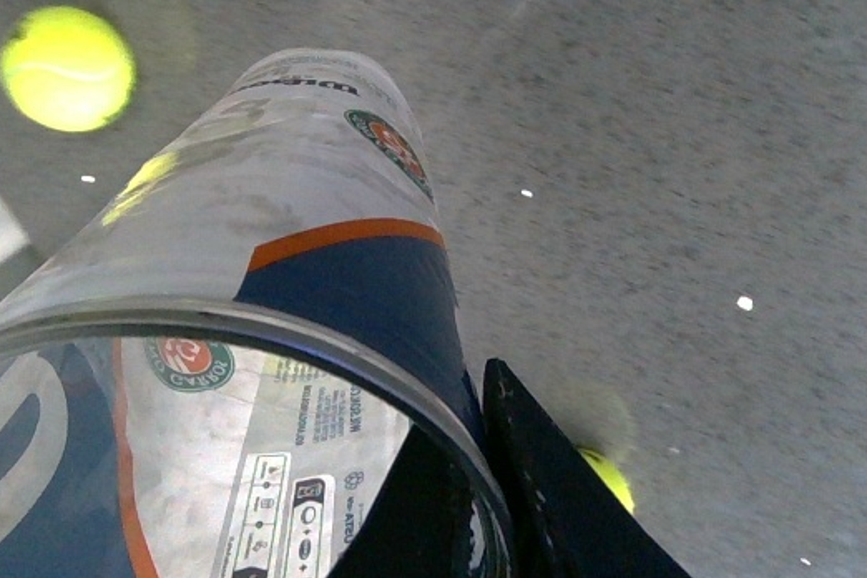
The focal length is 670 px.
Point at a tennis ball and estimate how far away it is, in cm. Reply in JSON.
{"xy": [65, 63], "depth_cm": 34.5}
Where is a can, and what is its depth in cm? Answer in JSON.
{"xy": [231, 279], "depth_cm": 6.9}
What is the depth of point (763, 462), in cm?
41.6
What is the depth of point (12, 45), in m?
0.352
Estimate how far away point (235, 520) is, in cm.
12.6
